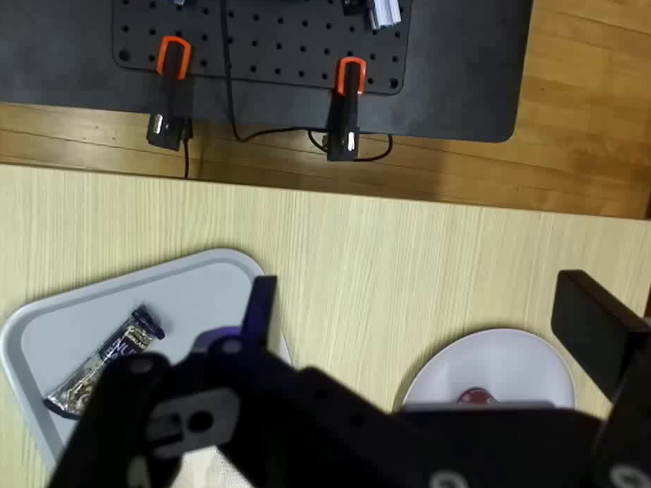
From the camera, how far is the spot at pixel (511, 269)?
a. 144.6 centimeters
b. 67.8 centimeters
b
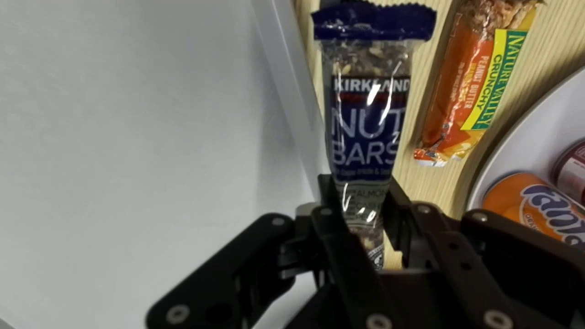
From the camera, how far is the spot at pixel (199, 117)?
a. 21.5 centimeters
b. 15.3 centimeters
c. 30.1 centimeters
a
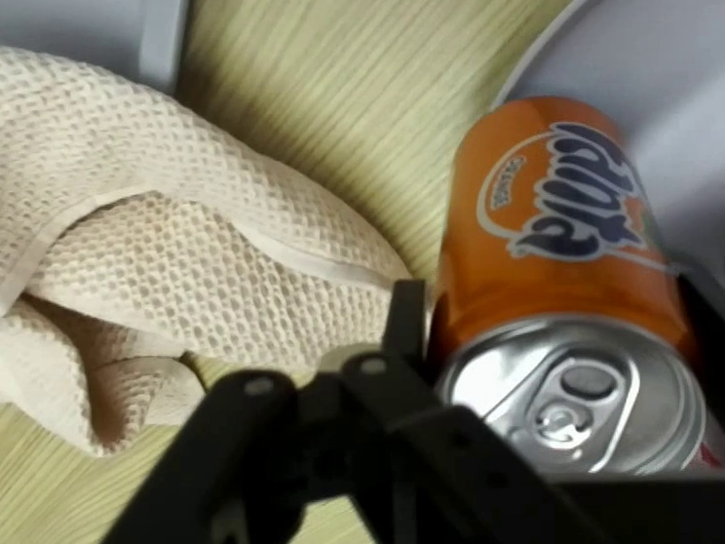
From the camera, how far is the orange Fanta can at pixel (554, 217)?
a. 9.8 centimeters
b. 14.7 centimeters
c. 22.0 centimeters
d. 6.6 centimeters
b
